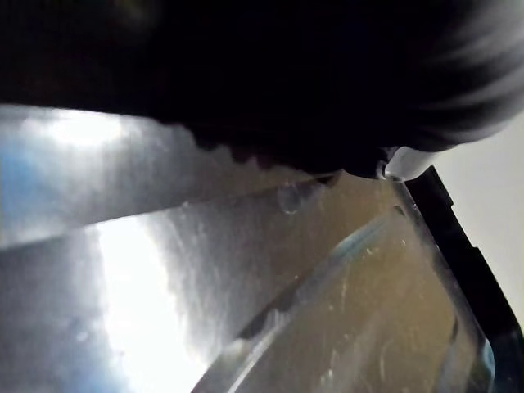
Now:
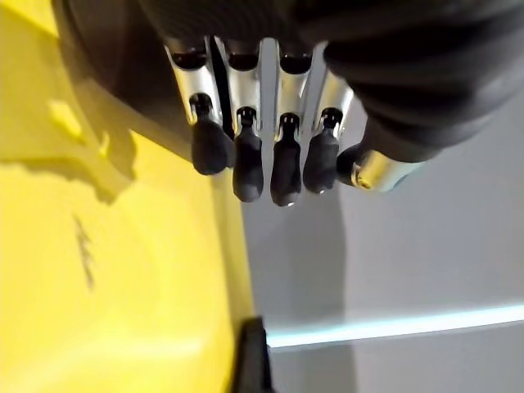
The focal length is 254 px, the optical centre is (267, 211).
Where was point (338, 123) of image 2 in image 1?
moved
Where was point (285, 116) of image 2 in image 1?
moved
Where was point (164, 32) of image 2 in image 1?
on the gripper
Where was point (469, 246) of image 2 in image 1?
out of view
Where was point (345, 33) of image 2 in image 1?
on the gripper
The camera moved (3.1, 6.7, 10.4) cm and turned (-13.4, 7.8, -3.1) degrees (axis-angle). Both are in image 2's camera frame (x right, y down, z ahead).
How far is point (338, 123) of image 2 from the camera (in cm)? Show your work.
Match in image 1: it moved, so can't triangulate
Depth ≈ 11.2 cm
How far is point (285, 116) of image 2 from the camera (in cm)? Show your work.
Match in image 1: it moved, so can't triangulate
Depth ≈ 11.8 cm
